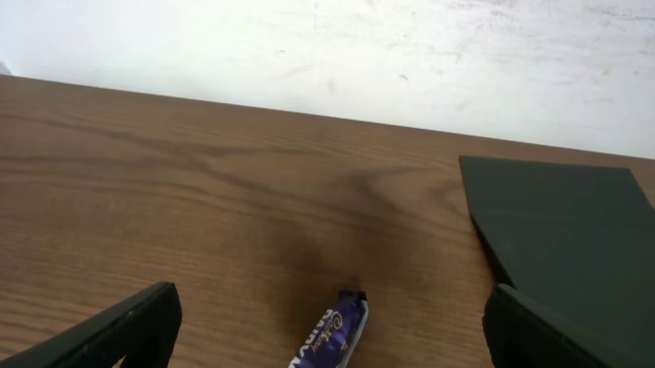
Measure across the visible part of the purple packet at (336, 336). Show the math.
Physical size ≈ 3.2 cm
Endpoints: (318, 324), (353, 348)
Apparent size = sqrt((353 - 318)^2 + (348 - 324)^2) = 42 px
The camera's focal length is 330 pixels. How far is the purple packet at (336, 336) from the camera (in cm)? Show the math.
Distance from the camera = focal length * physical size / apparent size = 330 * 3.2 / 42 = 25.1 cm
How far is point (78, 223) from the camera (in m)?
0.324
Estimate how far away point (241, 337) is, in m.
0.267
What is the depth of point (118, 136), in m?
0.396
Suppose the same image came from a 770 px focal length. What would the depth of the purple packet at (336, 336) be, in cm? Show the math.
Distance from the camera = focal length * physical size / apparent size = 770 * 3.2 / 42 = 58.7 cm
